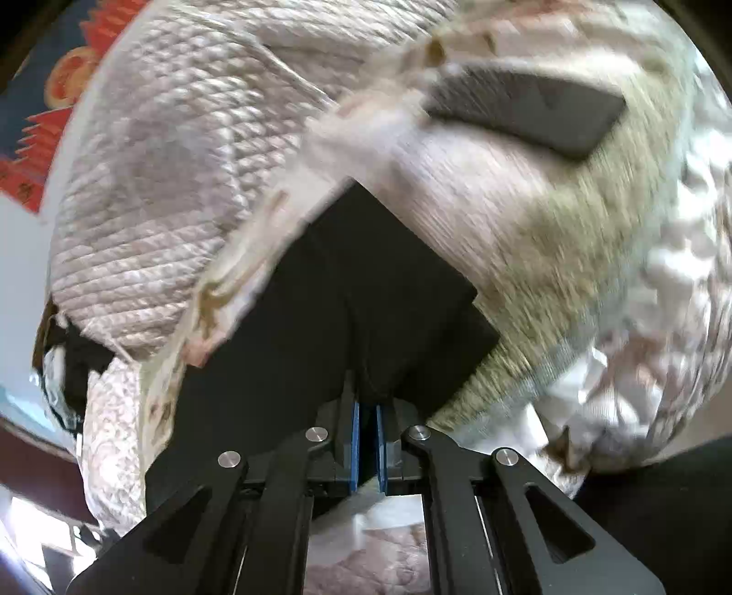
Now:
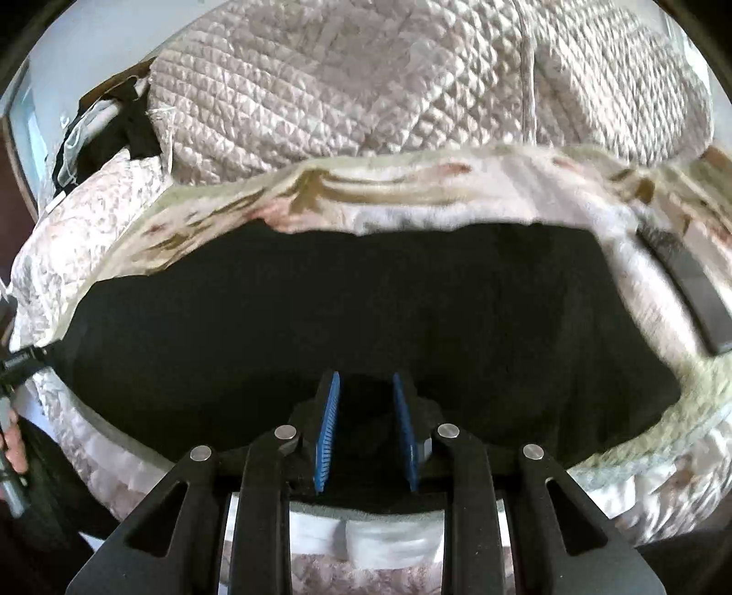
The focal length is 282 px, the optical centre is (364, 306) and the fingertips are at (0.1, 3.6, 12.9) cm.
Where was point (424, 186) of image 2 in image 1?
[261, 243]
